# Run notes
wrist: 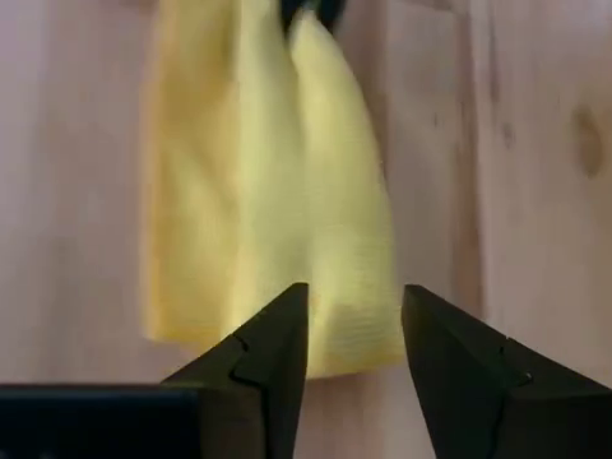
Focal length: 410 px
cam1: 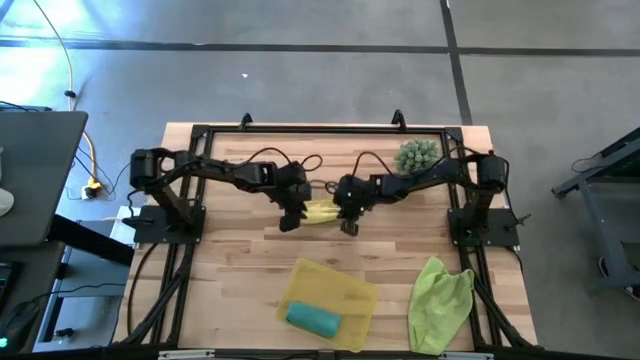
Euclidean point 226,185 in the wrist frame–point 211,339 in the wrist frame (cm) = 5.0
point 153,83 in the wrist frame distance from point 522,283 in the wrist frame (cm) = 16.1
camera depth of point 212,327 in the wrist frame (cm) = 12.9
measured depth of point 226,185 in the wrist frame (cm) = 14.0
